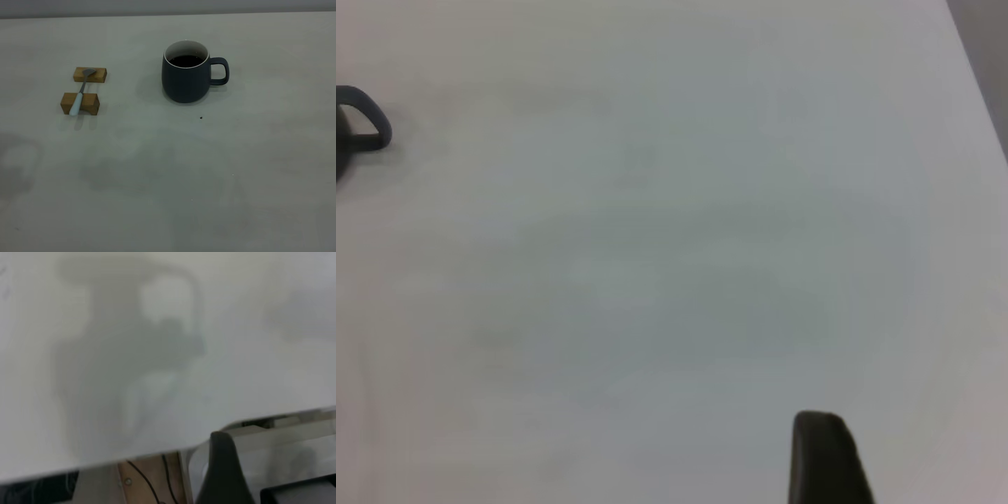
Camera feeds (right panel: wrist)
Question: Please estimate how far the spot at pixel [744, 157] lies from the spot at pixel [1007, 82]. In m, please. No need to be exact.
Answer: About 0.60 metres.

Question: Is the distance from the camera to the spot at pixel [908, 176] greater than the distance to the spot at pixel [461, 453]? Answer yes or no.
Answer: Yes.

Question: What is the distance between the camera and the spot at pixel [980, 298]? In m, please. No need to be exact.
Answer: About 0.53 metres.

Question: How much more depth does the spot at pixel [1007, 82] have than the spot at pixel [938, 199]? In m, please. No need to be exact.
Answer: About 0.44 metres.

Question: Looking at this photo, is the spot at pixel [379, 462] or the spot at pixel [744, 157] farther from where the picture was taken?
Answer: The spot at pixel [744, 157].

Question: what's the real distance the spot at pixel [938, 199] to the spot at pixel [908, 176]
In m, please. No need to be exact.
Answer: About 0.03 metres.

